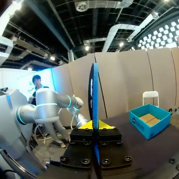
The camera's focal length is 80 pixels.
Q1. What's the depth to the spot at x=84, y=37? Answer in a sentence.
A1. That's 14.6 ft.

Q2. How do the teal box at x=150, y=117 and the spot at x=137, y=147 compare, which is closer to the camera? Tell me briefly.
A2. Going with the spot at x=137, y=147.

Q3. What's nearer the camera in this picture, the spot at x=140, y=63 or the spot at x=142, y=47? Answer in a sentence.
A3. I'd say the spot at x=140, y=63.

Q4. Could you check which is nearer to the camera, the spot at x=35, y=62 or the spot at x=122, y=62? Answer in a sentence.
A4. The nearer one is the spot at x=122, y=62.

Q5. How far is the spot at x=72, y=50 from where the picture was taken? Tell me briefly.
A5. Roughly 17.0 ft.

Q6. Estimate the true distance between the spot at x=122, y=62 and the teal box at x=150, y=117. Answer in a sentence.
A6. My estimate is 4.8 ft.

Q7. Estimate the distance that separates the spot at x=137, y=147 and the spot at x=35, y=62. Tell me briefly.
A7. Approximately 19.2 ft.

